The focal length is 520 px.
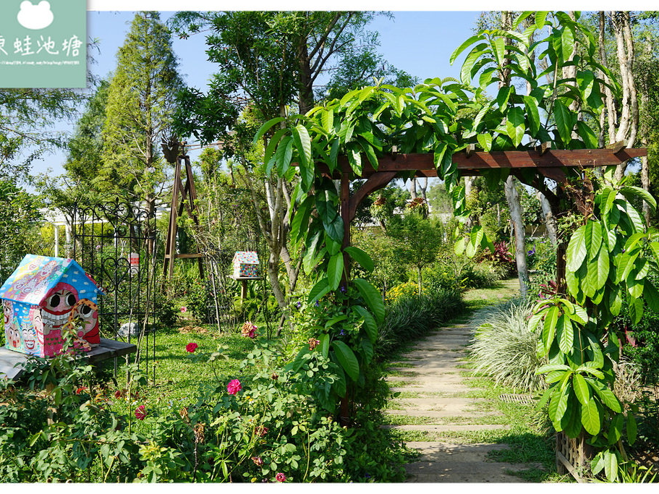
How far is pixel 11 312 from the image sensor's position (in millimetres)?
3982

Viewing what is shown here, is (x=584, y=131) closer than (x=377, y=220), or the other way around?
(x=584, y=131)

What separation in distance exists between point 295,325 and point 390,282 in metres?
5.51

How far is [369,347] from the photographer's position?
9.35 ft

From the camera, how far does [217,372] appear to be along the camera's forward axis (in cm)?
494

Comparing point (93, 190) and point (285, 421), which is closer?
point (285, 421)

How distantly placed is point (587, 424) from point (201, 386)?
1.94 meters

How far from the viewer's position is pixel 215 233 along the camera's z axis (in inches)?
293

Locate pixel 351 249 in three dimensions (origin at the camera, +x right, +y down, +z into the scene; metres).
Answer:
(0.12, 0.02, 2.80)

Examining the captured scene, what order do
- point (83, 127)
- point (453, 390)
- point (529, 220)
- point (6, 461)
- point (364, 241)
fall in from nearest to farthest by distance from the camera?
point (6, 461) → point (453, 390) → point (364, 241) → point (529, 220) → point (83, 127)

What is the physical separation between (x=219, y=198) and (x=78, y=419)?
17.9 feet

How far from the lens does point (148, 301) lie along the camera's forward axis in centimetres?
414

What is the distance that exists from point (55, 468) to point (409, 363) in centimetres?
434

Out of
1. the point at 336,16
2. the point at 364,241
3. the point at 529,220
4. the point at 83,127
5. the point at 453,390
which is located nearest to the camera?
the point at 453,390

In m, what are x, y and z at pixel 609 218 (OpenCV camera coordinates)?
(1.41, -0.15, 2.64)

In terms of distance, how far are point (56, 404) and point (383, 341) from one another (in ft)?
14.4

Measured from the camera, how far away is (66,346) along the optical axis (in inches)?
102

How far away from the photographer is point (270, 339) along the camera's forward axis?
19.1 feet

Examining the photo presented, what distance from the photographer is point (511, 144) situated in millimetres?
2824

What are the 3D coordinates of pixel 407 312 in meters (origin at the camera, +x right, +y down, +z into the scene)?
(1.12, 0.93, 7.48)

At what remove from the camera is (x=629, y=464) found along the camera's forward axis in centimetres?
298

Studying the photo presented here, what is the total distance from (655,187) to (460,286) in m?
4.83

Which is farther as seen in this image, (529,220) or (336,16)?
(529,220)
